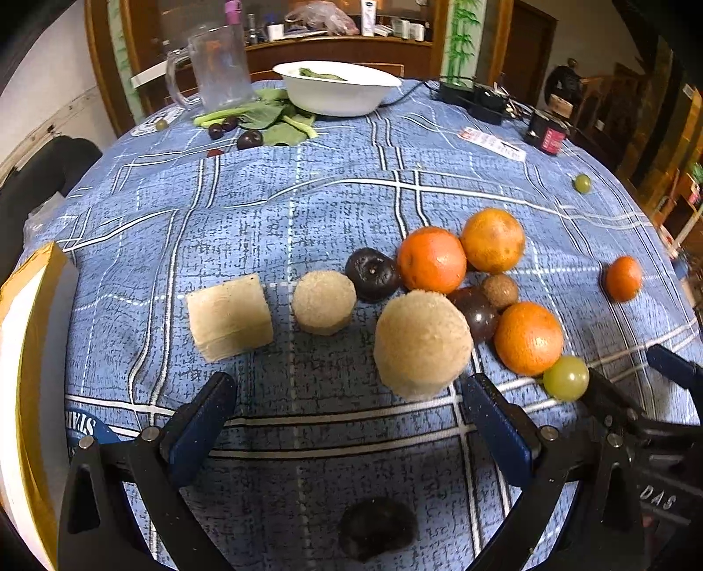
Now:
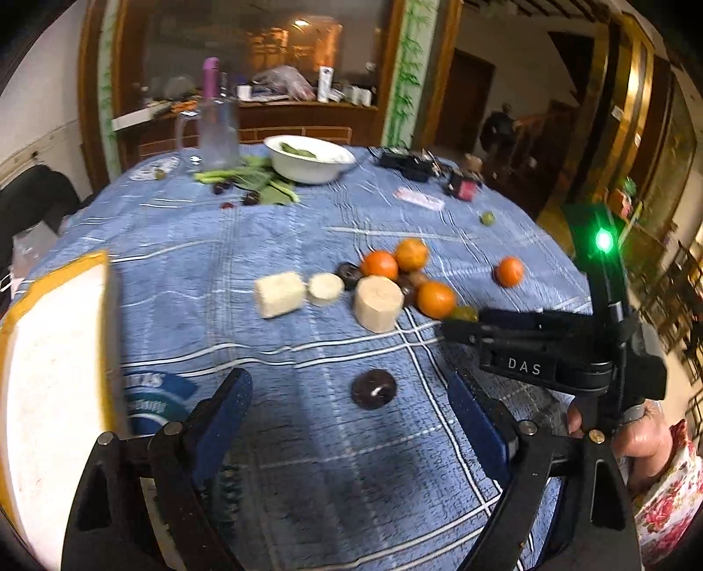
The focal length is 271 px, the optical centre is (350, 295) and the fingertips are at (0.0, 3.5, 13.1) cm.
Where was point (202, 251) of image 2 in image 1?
[159, 227]
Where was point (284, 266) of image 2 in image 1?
[265, 250]
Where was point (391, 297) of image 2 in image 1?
[447, 348]
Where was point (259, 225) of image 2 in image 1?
[246, 179]
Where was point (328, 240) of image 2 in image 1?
[349, 201]
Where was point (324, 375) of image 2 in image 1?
[296, 481]
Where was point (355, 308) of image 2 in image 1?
[376, 349]
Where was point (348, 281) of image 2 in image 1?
[369, 290]
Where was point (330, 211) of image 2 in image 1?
[360, 153]
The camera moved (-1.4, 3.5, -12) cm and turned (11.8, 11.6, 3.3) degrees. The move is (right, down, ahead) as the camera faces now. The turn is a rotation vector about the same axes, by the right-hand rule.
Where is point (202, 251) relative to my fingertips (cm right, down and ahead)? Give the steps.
Same point in image 1: (159, 227)
Lens distortion: too large to triangulate
Estimated depth ≈ 25.1 cm
Right of the camera ≈ -15.5 cm
Down from the camera ≈ -4.7 cm
Offset = (right, down, depth) - fingertips = (-15.5, -4.7, 25.1) - (0.0, 3.5, 13.1) = (-15.5, -8.2, 12.0) cm
If I closed now, would that point be between the fingertips? no
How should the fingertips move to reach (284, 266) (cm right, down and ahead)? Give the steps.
Same point in image 1: (265, 250)
Lens distortion: small
Corrected for the turn = (265, 250) rotated by (-11.8, -11.6, -3.3) degrees = (200, 312)
Shift in x = 200 - 284 = -84 px
Pixels from centre = 200 - 350 = -150 px
Depth = (focal length × move right - pixels from centre × move ahead) / shift = (271 × (-1.4) - (-150) × (-12)) / (-84) = (-379.4 - 1800) / (-84) = -2179.4 / (-84) = 25.9 cm
Right of the camera ≈ -6.5 cm
Down from the camera ≈ -2.9 cm
Offset = (right, down, depth) - fingertips = (-6.5, -2.9, 25.9) - (0.0, 3.5, 13.1) = (-6.5, -6.4, 12.8) cm
If I closed now, would that point be between the fingertips? no
